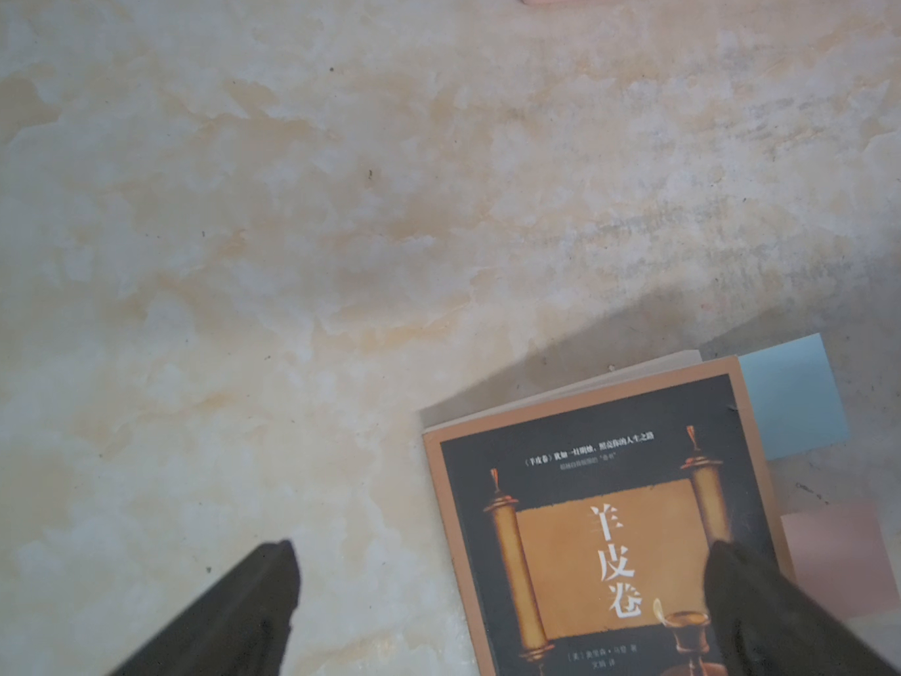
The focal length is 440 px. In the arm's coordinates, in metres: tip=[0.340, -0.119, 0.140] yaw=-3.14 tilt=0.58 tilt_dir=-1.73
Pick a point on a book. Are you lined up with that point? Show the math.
Book: pixel (593, 483)
Going straight down, the gripper lands at: (459, 441)
Gap right in the image: about 0.056 m
Gap up in the image: about -0.015 m
Image right, in the arm's axes = (cos(yaw), sin(yaw)) = (cos(-3.14), sin(-3.14)) = (-1.000, -0.002)
Image up, in the arm's axes = (-sin(yaw), cos(yaw)) = (0.002, -1.000)
Move = gap right * image right + gap up * image up = 0.056 * (-1.000, -0.002) + (-0.015) * (0.002, -1.000) = (-0.056, 0.015) m
New position = tip + move = (0.340, -0.119) + (-0.056, 0.015) = (0.284, -0.104) m
Distance to move = sqrt((-0.056)^2 + 0.015^2) = 0.058 m
Lined up (within 0.02 m)? 0.058 >= 0.02, so no
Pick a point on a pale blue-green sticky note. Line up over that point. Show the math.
Pale blue-green sticky note: pixel (790, 382)
Going straight down, the gripper lands at: (459, 441)
Gap right in the image: about 0.163 m
Gap up in the image: about 0.023 m
Image right, in the arm's axes = (cos(yaw), sin(yaw)) = (cos(-3.14), sin(-3.14)) = (-1.000, -0.002)
Image up, in the arm's axes = (-sin(yaw), cos(yaw)) = (0.002, -1.000)
Move = gap right * image right + gap up * image up = 0.163 * (-1.000, -0.002) + 0.023 * (0.002, -1.000) = (-0.163, -0.023) m
New position = tip + move = (0.340, -0.119) + (-0.163, -0.023) = (0.177, -0.142) m
Distance to move = sqrt((-0.163)^2 + (-0.023)^2) = 0.165 m
Lined up before the move (within 0.02 m)? 0.165 >= 0.02, so no
